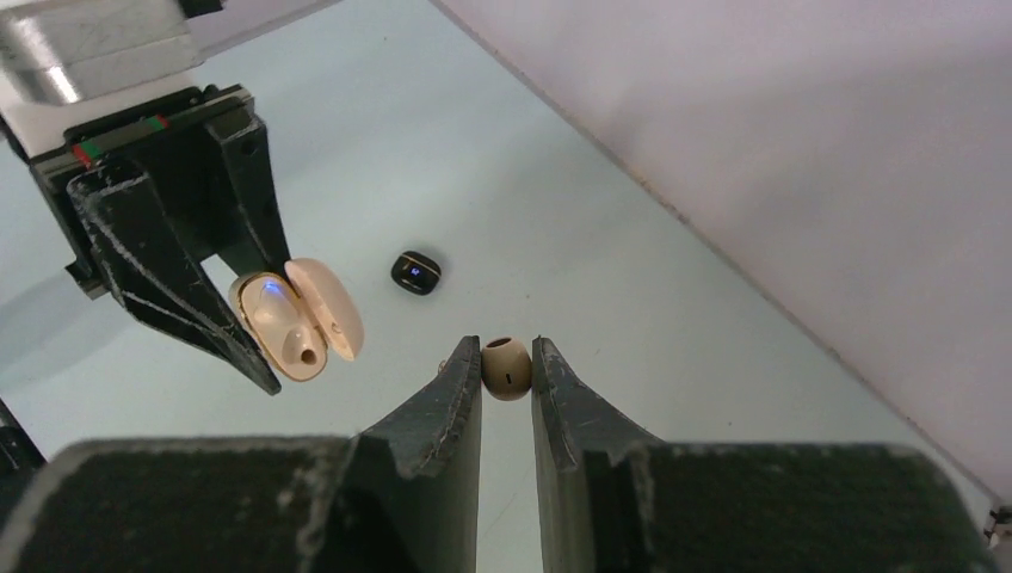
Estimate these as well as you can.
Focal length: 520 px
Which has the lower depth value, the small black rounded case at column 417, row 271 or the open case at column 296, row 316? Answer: The open case
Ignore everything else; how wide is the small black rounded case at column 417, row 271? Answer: 5cm
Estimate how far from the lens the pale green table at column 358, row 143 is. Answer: 66cm
